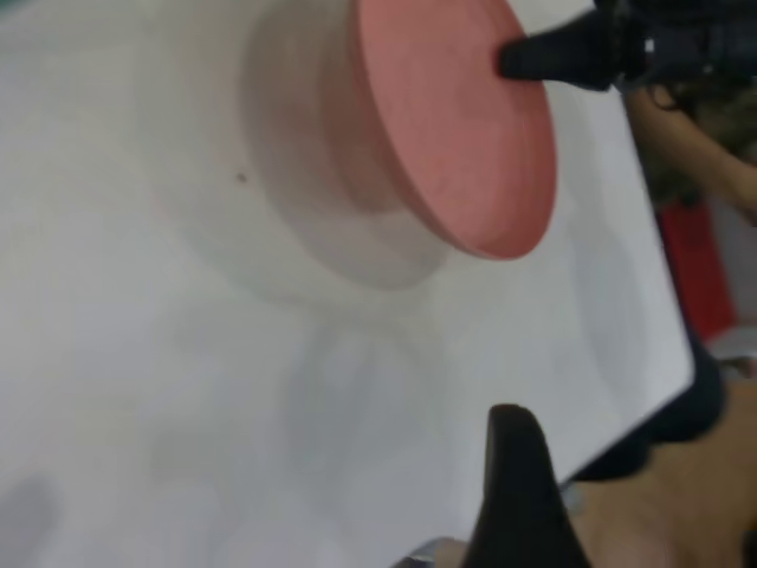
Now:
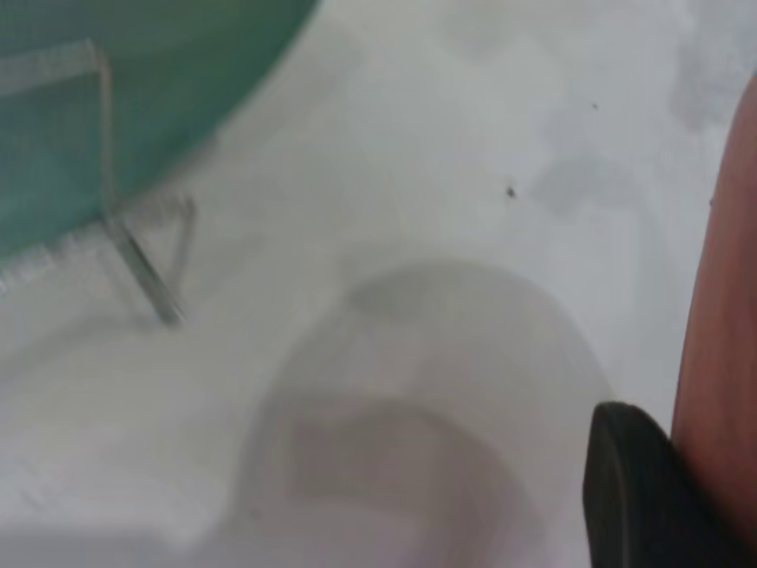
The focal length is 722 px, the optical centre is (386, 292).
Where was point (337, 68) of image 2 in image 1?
[117, 18]
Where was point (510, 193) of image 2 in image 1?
[239, 174]
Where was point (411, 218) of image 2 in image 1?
[140, 159]
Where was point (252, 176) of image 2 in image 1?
[2, 70]
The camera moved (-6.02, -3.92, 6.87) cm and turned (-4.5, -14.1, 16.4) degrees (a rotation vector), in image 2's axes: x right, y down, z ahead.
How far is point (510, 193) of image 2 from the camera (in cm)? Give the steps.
In image 1: (239, 174)
Lens distortion: small
Corrected for the turn = (239, 174) rotated by (4.5, 14.1, -16.4) degrees = (381, 140)
Shift in x = 381 − 510 = -129 px
Pixels from centre = 381 − 386 = -5 px
Depth = (focal length × move right − pixels from centre × move ahead) / shift = (722 × (-6.02) − (-5) × 6.87) / (-129) = (-4346.44 − (-34.35)) / (-129) = -4312.09 / (-129) = 33.4 cm
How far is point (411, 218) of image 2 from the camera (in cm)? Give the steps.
In image 1: (140, 159)
Lens distortion: small
Corrected for the turn = (140, 159) rotated by (4.5, 14.1, -16.4) degrees = (289, 157)
Shift in x = 289 − 411 = -122 px
Pixels from centre = 289 − 386 = -97 px
Depth = (focal length × move right − pixels from centre × move ahead) / shift = (722 × (-6.02) − (-97) × 6.87) / (-122) = (-4346.44 − (-666.39)) / (-122) = -3680.05 / (-122) = 30.2 cm
